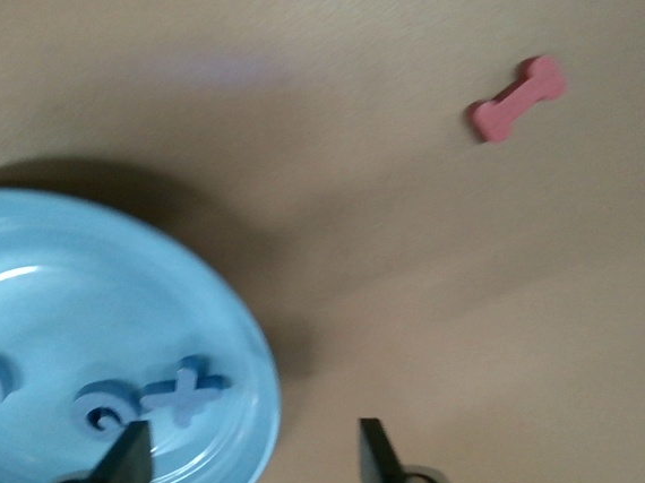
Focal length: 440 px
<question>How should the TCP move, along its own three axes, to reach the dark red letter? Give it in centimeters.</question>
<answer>right: 9.9 centimeters / up: 12.5 centimeters / forward: 1.3 centimeters</answer>
